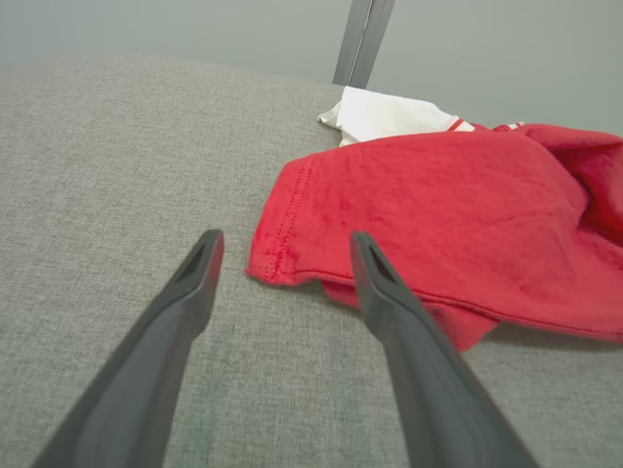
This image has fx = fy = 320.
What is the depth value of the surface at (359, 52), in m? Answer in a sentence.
In camera coordinates, the surface at (359, 52) has a depth of 0.626 metres.
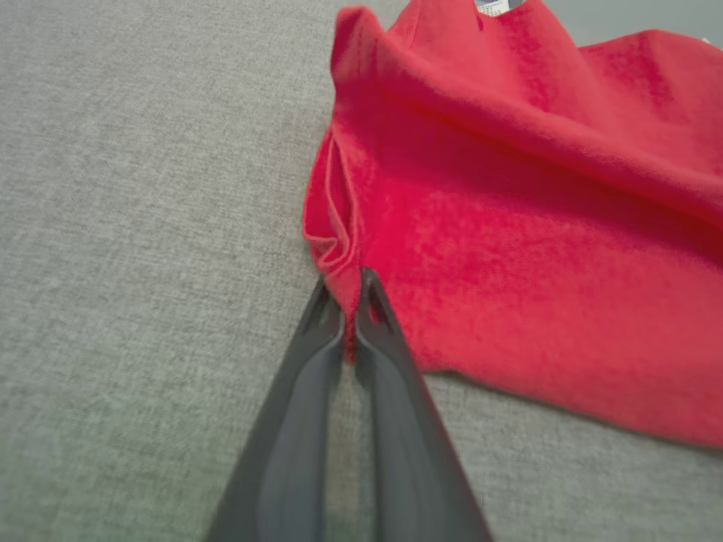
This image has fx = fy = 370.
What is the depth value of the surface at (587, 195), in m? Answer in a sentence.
In camera coordinates, the surface at (587, 195) has a depth of 0.128 metres.
